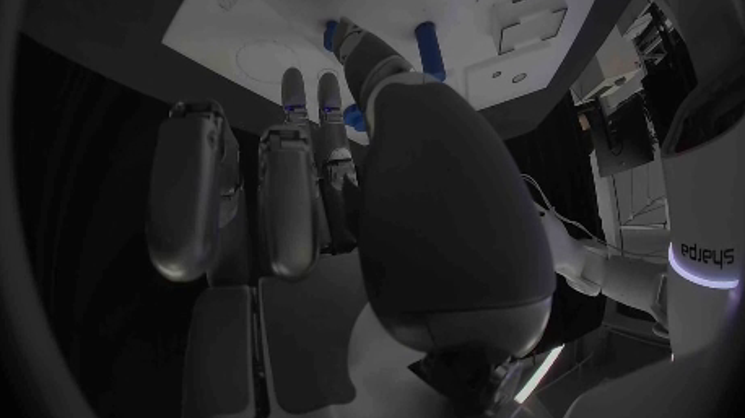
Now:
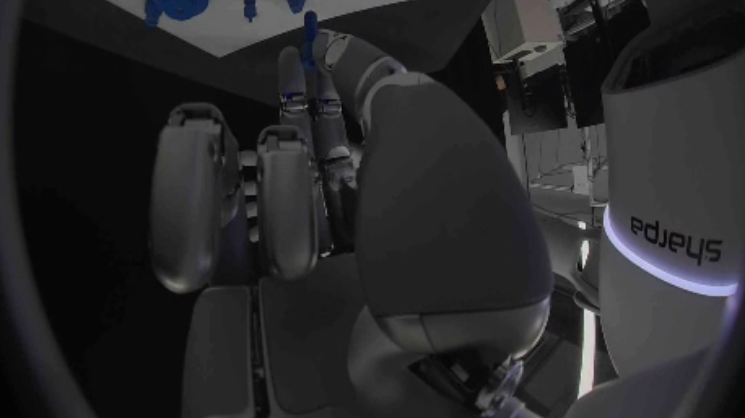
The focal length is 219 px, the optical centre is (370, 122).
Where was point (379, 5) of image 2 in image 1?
[496, 105]
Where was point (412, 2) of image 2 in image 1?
[519, 97]
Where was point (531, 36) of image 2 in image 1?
[609, 72]
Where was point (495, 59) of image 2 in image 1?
[577, 101]
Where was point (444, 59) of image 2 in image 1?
[534, 124]
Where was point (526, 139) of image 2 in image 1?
[616, 179]
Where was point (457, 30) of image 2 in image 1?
[549, 104]
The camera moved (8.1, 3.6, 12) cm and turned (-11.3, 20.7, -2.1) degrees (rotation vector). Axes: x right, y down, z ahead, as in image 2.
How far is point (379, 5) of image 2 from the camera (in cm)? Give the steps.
Match in image 1: (496, 105)
Lens distortion: too large to triangulate
Depth ≈ 29.7 cm
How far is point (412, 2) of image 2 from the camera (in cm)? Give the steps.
Match in image 1: (519, 97)
Lens distortion: too large to triangulate
Depth ≈ 30.9 cm
